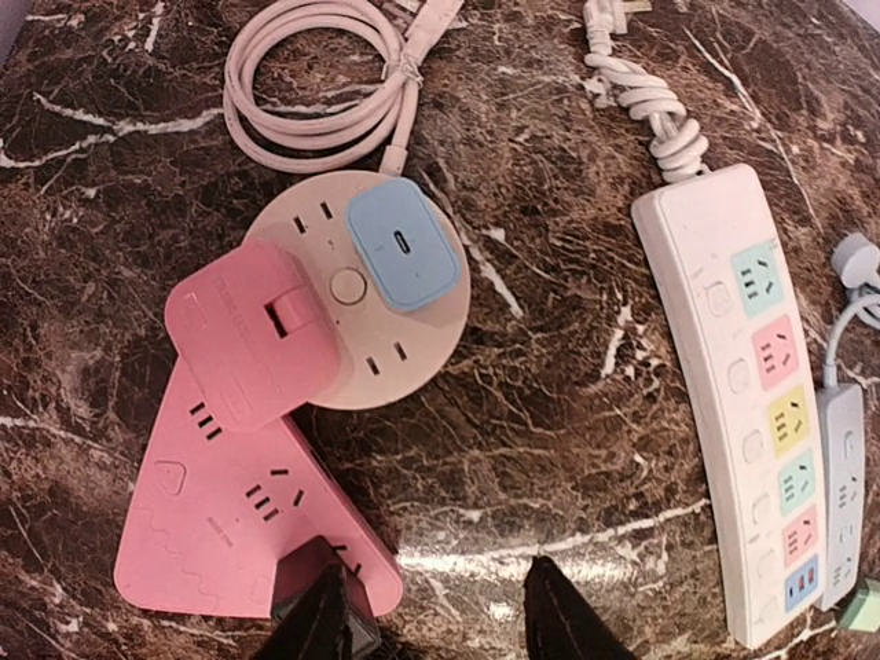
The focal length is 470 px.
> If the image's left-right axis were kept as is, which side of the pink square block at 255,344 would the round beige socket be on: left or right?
right
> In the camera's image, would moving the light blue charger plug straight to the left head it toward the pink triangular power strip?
yes
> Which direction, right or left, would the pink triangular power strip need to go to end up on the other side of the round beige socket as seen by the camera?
right
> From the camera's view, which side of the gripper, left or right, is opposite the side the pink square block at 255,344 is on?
right
